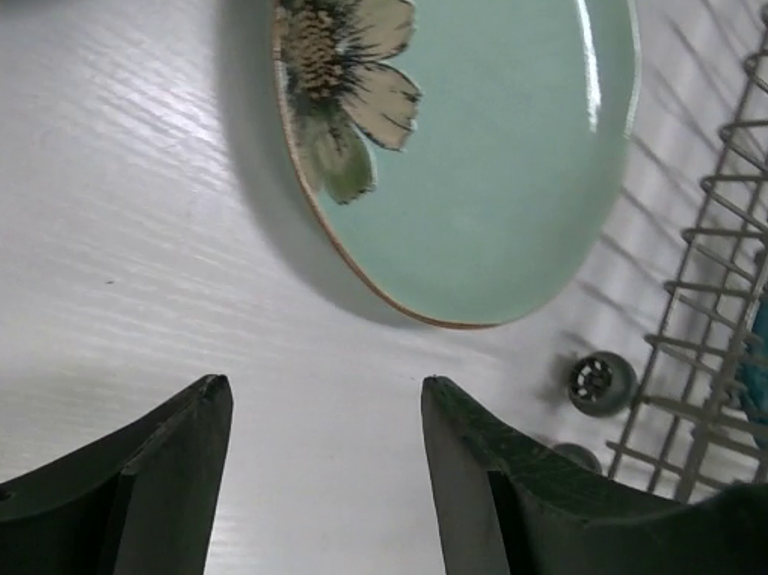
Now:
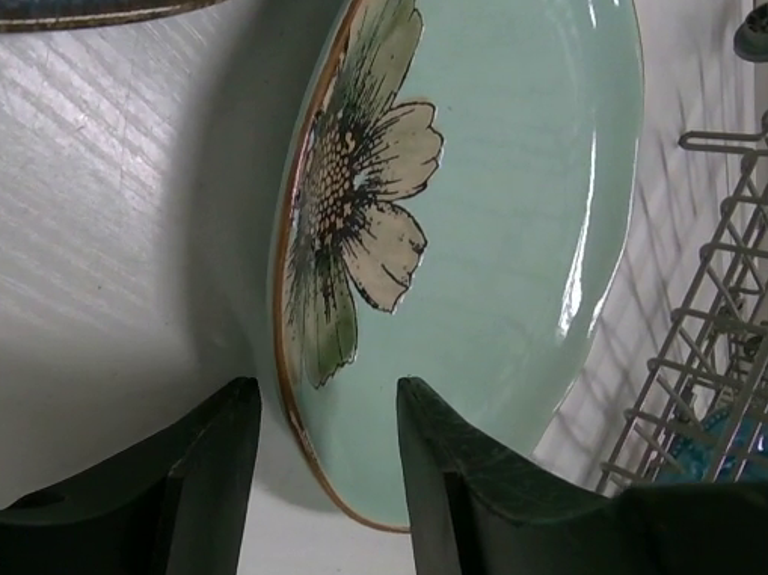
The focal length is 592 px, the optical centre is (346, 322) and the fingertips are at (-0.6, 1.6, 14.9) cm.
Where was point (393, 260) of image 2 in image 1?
[390, 108]
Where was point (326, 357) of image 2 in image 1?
[345, 183]
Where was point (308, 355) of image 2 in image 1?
[325, 177]
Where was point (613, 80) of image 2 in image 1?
out of view
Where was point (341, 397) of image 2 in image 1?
[368, 219]
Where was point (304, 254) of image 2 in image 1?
[302, 100]
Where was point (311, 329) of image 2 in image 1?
[325, 159]
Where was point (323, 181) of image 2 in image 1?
[308, 48]
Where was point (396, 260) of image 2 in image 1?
[393, 108]
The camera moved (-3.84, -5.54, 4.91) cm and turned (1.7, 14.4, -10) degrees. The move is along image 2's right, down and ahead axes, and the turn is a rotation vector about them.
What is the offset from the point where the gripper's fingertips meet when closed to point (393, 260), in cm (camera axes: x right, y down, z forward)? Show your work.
In image 1: (390, 108)
Lens distortion: small
With the camera's turn undone = (390, 108) rotated by (-1.7, -14.4, 10) degrees = (276, 124)
Shift in y = 124 - 260 = -136 px
Pixels from centre = 124 - 322 = -198 px
Depth = (focal length * move down - pixels from centre * move ahead) / shift = (592 * (-5.54) - (-198) * 4.91) / (-136) = (-3279.68 - (-972.18)) / (-136) = -2307.5 / (-136) = 17.0 cm
Right of the camera = (x - centre x) * depth / focal length = (393 - 346) * 17.0 / 592 = 1.3 cm
Down from the camera = (y - centre y) * depth / focal length = (260 - 322) * 17.0 / 592 = -1.8 cm
From the fingertips = (right, down, depth) - fingertips = (1.3, -1.8, 17.0) - (-0.6, 1.6, 14.9) = (1.9, -3.4, 2.1) cm
Is that point where the fingertips would close? no
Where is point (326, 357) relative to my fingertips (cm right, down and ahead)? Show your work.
In image 1: (345, 183)
Lens distortion: small
With the camera's turn undone = (345, 183) rotated by (-1.7, -14.4, 10) degrees = (218, 187)
Shift in y = 187 - 357 = -170 px
Pixels from centre = 187 - 322 = -135 px
Depth = (focal length * move down - pixels from centre * move ahead) / shift = (592 * (-5.54) - (-135) * 4.91) / (-170) = (-3279.68 - (-662.85)) / (-170) = -2616.83 / (-170) = 15.4 cm
Right of the camera = (x - centre x) * depth / focal length = (326 - 346) * 15.4 / 592 = -0.5 cm
Down from the camera = (y - centre y) * depth / focal length = (357 - 322) * 15.4 / 592 = 0.9 cm
From the fingertips = (right, down, depth) - fingertips = (-0.5, 0.9, 15.4) - (-0.6, 1.6, 14.9) = (0.1, -0.7, 0.5) cm
Is that point where the fingertips would close? maybe
